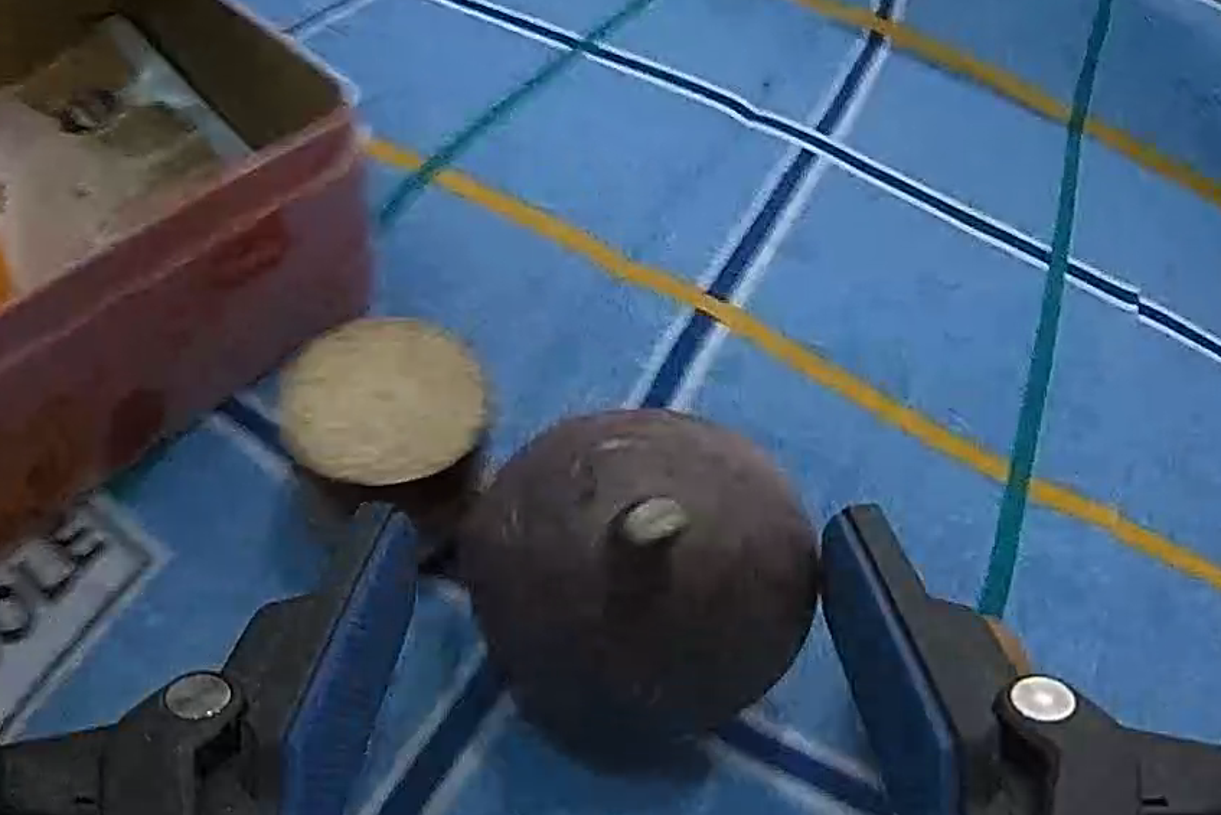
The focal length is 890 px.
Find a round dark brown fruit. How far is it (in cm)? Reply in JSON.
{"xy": [639, 560], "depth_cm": 9.9}
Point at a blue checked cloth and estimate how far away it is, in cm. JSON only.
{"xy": [774, 110], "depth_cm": 25.4}
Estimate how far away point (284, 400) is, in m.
0.132
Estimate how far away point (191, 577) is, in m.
0.135
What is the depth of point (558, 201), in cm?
21.3
